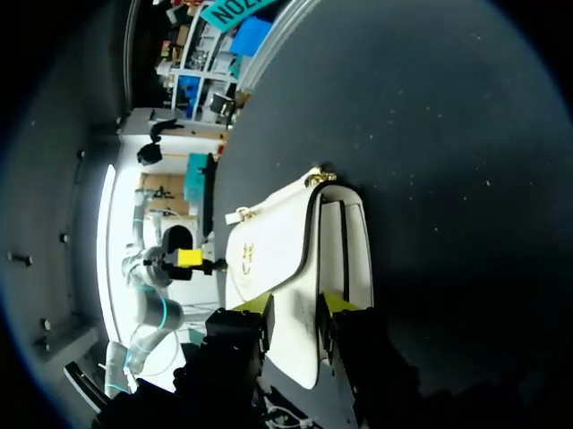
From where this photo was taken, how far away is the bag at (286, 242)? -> 12.9 cm
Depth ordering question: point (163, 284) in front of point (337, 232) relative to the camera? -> no
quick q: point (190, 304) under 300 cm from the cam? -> yes
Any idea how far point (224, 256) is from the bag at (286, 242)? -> 46.1 cm
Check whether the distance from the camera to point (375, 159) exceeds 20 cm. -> no
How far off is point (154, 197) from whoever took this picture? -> 123.4 cm
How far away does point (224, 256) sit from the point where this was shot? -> 53.1 cm
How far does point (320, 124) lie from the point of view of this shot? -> 17.4 cm
